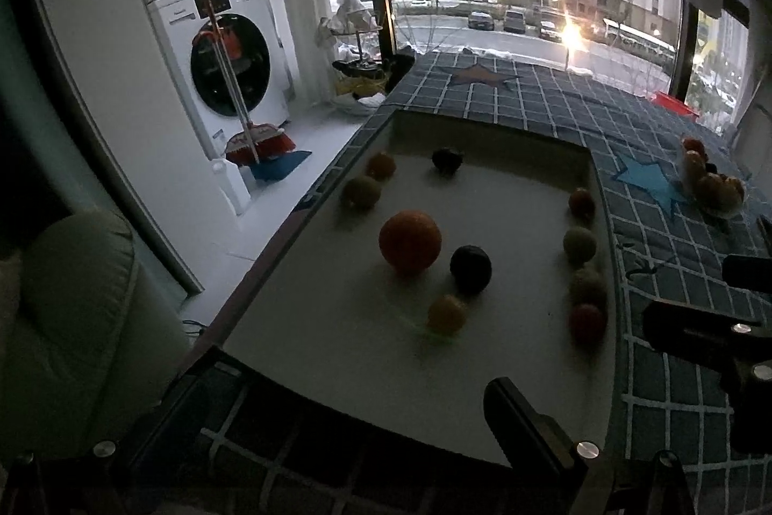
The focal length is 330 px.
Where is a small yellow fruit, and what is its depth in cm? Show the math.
Position in the image: (447, 314)
Edge pixels: (446, 295), (446, 336)
Apparent span = 336 − 295 = 41 px
Real span ≈ 2.2 cm
Distance from the camera = focal length × real span / apparent span = 330 × 2.2 / 41 = 17.7 cm
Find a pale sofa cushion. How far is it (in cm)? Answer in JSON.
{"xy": [73, 303], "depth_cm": 38.2}
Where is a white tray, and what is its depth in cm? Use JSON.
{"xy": [336, 362], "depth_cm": 18.4}
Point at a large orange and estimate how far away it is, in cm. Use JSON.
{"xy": [410, 242], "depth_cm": 19.4}
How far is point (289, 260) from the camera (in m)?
0.209
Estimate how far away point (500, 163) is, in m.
0.280
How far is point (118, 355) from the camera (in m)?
0.442
